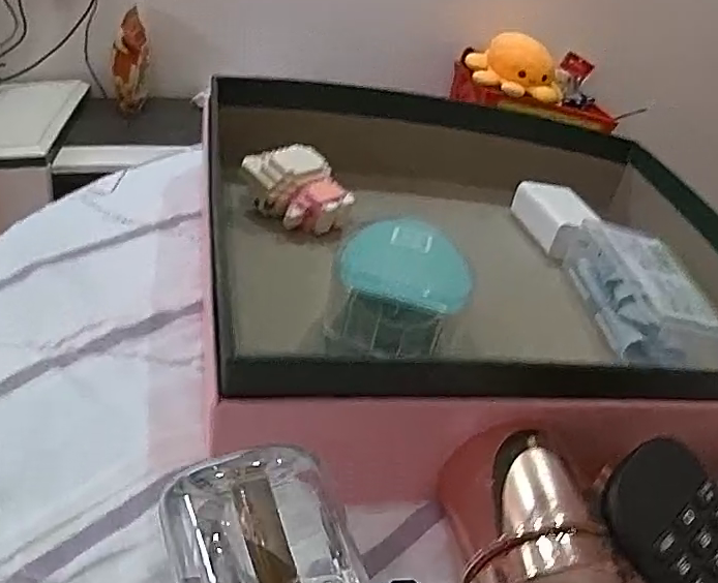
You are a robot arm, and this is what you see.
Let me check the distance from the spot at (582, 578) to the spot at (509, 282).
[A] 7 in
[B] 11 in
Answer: A
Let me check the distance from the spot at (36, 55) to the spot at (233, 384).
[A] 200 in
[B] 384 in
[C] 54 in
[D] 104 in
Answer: C
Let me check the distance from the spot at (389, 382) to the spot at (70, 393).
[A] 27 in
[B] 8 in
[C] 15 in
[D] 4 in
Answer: D
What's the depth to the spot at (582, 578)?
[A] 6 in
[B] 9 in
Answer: A
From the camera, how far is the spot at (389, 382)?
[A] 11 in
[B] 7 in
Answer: B
